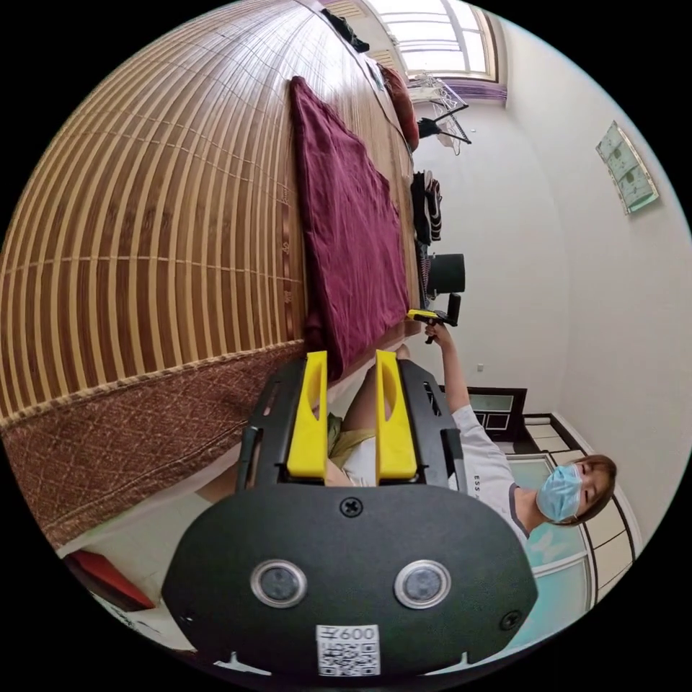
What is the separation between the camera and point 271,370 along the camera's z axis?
0.253m

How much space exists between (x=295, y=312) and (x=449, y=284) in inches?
145.90

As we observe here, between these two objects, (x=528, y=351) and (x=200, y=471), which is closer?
(x=200, y=471)

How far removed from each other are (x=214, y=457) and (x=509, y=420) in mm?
5980

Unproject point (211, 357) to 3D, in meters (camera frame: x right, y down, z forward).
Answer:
(-0.139, 0.004, 0.176)

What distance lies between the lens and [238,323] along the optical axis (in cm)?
20.7

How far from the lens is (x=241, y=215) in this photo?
0.188 meters

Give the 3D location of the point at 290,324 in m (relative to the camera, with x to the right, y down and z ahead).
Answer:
(-0.088, -0.041, 0.289)

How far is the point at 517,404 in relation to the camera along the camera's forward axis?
12.764 feet

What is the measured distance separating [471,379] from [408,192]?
13.722 ft

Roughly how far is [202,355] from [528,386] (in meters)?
5.549

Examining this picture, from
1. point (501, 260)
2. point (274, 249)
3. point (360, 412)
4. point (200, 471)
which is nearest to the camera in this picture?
point (200, 471)

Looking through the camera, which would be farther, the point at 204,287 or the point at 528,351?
the point at 528,351

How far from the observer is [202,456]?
156 millimetres

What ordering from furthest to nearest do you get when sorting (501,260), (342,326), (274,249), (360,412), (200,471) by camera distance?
(501,260), (360,412), (342,326), (274,249), (200,471)

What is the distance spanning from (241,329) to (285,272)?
11.2 centimetres

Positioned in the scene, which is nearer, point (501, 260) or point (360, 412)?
point (360, 412)

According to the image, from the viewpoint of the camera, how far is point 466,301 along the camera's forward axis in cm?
375.8

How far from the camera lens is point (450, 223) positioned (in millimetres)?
3450

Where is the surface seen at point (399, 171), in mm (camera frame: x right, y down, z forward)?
(322, -1171, 986)

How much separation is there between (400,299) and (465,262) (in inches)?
150.99

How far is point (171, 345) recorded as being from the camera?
13.7cm

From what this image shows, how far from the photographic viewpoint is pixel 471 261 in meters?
3.503
